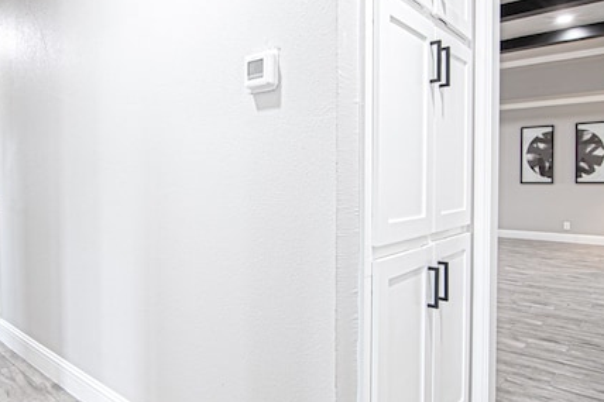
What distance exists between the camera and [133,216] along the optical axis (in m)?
1.90

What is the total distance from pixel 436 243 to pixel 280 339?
2.29 ft

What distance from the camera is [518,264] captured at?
20.0 ft

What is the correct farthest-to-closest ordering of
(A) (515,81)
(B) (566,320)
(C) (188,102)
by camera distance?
(A) (515,81) → (B) (566,320) → (C) (188,102)

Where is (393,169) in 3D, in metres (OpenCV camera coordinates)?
(0.28, -0.10, 1.41)

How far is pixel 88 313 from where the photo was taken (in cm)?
221

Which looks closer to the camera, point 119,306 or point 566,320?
point 119,306

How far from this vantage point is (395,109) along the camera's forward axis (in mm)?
1414

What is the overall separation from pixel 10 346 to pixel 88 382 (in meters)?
1.13

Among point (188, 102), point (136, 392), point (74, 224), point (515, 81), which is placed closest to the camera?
point (188, 102)

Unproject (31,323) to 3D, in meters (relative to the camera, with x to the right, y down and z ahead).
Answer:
(-1.69, 0.76, 2.68)

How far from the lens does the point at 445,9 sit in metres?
1.71

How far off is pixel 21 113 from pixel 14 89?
0.22 metres

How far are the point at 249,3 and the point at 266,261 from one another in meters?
0.82

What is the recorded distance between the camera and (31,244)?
2.66 m

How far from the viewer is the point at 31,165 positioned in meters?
2.62

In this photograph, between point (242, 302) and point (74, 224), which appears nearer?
point (242, 302)

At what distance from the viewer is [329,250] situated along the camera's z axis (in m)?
1.25

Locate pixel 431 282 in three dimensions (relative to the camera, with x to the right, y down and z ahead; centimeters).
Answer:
(45, 29, 165)

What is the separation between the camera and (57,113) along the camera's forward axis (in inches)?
93.8

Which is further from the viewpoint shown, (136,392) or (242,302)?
(136,392)

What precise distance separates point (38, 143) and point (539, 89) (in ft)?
25.6

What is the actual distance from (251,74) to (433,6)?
0.72 m
